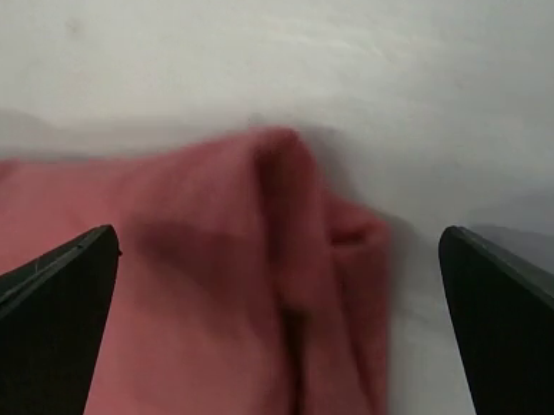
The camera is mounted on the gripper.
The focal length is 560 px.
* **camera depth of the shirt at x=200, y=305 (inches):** 6.0
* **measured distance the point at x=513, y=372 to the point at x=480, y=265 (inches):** 1.0
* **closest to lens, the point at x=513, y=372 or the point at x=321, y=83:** point at x=513, y=372
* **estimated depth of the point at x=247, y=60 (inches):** 6.9
